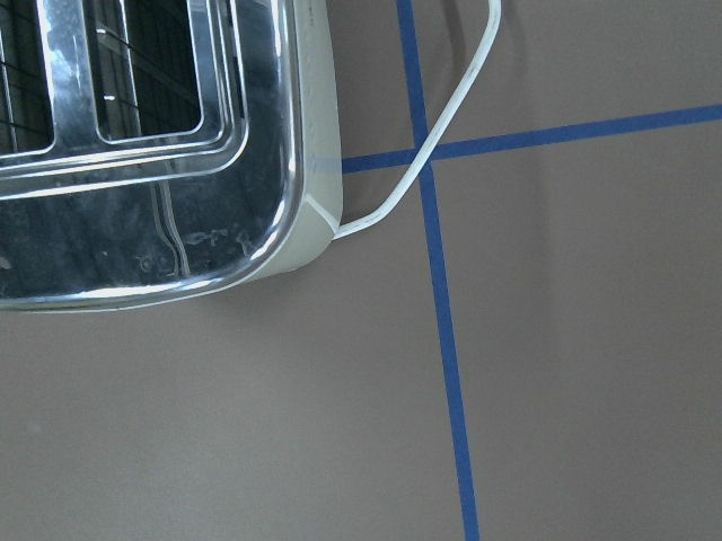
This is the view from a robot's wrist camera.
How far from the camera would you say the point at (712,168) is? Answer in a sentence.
I'd estimate 34.4 centimeters.

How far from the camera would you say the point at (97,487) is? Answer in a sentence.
I'd estimate 38.8 centimeters.

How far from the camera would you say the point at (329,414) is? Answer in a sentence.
I'd estimate 37.3 centimeters.

